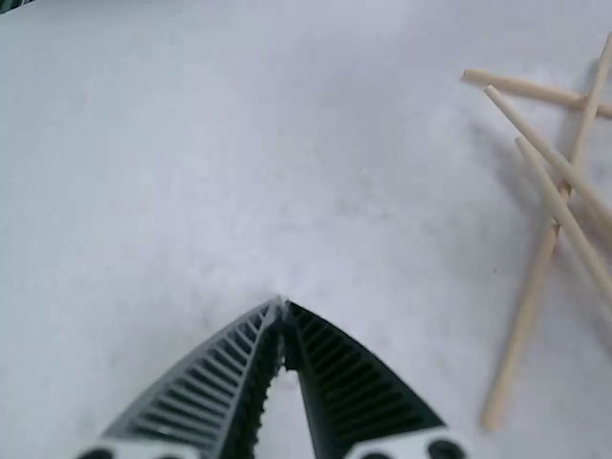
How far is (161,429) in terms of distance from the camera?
82 millimetres

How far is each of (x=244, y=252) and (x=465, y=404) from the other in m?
0.124

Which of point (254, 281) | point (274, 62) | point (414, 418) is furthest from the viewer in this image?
point (274, 62)

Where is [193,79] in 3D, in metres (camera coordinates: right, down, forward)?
(-0.078, -0.103, 0.295)

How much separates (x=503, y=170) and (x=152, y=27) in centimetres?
28.1

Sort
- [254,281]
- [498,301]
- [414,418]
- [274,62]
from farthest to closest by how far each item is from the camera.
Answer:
[274,62] > [254,281] > [498,301] > [414,418]

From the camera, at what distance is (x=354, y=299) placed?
0.197 m

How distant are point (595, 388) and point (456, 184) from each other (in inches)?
3.91

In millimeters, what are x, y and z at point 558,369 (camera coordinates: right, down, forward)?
(94, 52, 163)

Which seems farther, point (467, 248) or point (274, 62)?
point (274, 62)

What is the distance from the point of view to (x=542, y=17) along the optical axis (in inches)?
9.07

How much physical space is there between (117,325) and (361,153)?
0.523 ft

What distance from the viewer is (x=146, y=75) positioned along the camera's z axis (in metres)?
0.313

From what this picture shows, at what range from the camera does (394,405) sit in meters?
0.089

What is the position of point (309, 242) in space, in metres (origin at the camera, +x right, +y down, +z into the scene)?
(0.001, 0.006, 0.217)

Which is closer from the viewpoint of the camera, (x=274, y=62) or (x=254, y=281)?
(x=254, y=281)

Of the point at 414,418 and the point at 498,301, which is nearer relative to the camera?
the point at 414,418

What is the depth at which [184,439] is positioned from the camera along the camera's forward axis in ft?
0.263

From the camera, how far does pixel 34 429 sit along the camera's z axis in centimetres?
22.1

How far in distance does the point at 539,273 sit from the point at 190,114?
8.69 inches

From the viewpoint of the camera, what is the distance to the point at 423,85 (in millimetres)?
235

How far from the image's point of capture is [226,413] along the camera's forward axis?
8.7 cm

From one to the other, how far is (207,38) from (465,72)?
7.17 inches
